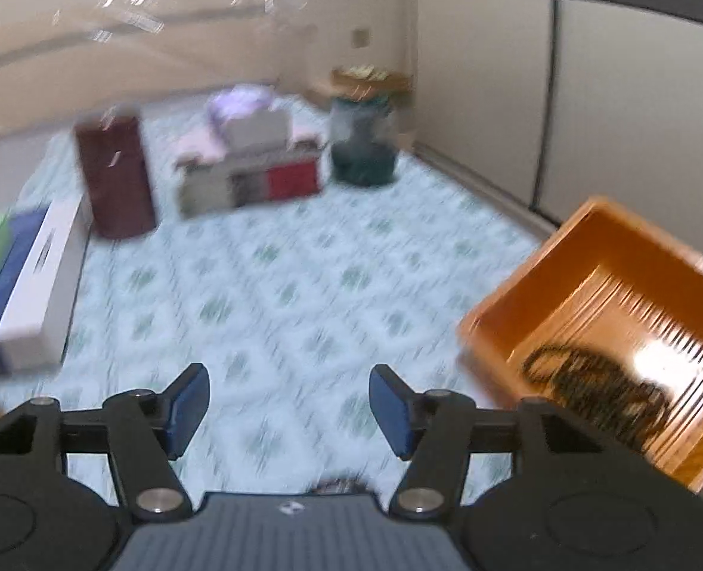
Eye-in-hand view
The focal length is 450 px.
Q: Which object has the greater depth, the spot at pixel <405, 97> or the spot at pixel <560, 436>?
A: spot at pixel <405, 97>
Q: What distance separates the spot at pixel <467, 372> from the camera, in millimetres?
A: 409
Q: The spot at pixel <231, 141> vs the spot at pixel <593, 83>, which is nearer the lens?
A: spot at pixel <231, 141>
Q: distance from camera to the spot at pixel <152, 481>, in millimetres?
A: 62
